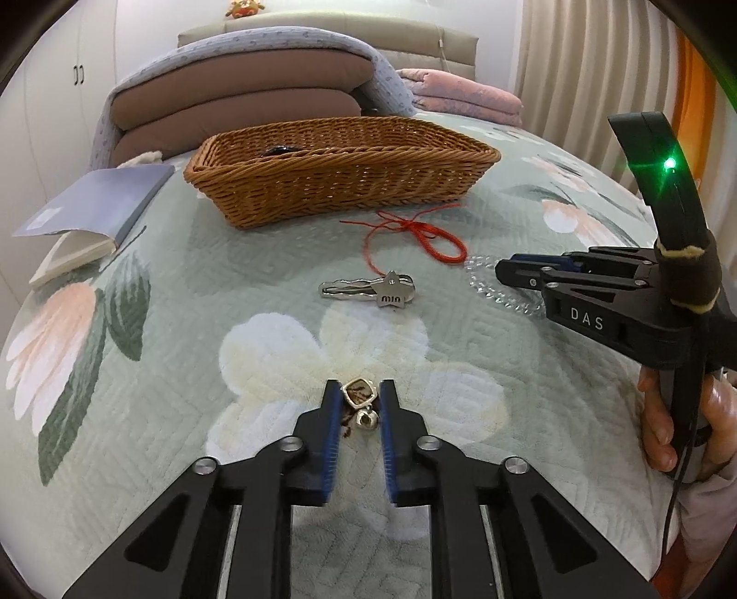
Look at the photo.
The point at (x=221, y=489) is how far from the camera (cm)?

I'd say 6.1cm.

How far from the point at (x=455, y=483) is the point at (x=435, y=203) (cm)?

Roughly 25.8cm in a straight line.

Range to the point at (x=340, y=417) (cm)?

About 10.0cm from the camera.

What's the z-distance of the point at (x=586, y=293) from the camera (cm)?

About 10.6cm from the camera.

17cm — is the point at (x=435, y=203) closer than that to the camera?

No.

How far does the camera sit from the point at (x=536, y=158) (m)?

I'd estimate 0.549m.

